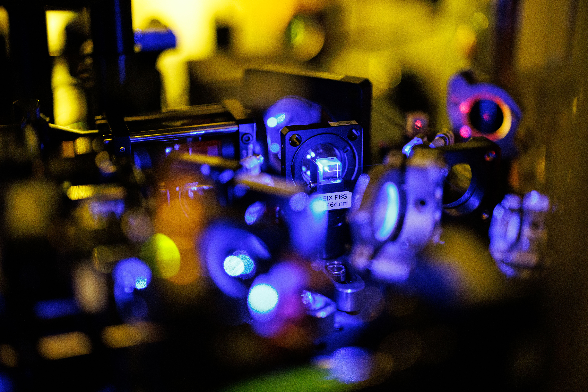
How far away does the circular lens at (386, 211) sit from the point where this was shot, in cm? 33.2 centimeters
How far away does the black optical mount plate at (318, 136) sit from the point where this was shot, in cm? 35.7 centimeters
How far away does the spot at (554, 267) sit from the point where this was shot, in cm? 36.5 centimeters
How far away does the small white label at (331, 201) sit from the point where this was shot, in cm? 36.2 centimeters
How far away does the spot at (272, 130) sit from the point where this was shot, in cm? 38.5 centimeters
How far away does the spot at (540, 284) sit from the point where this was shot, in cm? 35.9 centimeters
